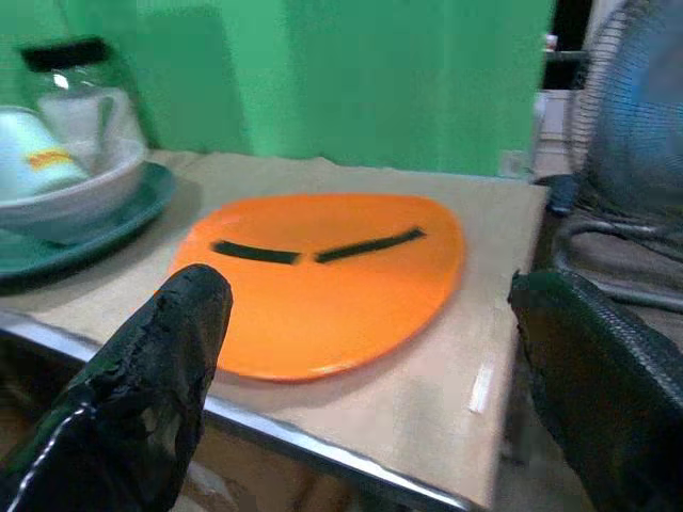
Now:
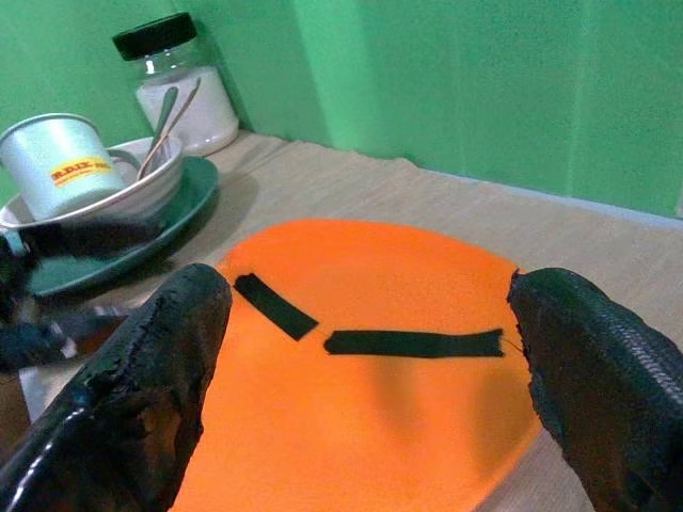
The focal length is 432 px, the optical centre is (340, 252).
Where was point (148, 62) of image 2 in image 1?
[57, 76]
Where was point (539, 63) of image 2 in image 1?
[421, 89]
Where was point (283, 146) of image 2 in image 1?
[201, 157]
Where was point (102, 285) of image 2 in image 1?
[80, 262]
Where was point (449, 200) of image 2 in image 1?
[367, 180]
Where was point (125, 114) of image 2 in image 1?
hidden
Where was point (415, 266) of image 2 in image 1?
[368, 210]
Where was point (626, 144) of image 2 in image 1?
[472, 136]
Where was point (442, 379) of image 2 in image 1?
[415, 254]
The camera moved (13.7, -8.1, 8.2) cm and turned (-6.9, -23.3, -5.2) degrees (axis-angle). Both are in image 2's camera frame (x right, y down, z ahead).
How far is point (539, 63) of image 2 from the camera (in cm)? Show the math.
Same point in image 1: (421, 89)
Lens distortion: small
Corrected for the turn = (421, 89) rotated by (6.9, 23.3, 5.2) degrees = (666, 5)
Shift in x = 666 - 539 = 127 px
Pixels from centre = 666 - 340 = 326 px
Depth = (focal length · move right - pixels from centre · move ahead) / shift = (432 · 13.7 - 326 · 8.2) / 127 = (5918.4 - 2673.2) / 127 = 3245.2 / 127 = 25.6 cm
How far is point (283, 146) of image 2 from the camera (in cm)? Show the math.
Same point in image 1: (201, 157)
Lens distortion: small
Corrected for the turn = (201, 157) rotated by (6.9, 23.3, 5.2) degrees = (391, 101)
Shift in x = 391 - 283 = 108 px
Pixels from centre = 391 - 340 = 51 px
Depth = (focal length · move right - pixels from centre · move ahead) / shift = (432 · 13.7 - 51 · 8.2) / 108 = (5918.4 - 418.2) / 108 = 5500.2 / 108 = 50.9 cm
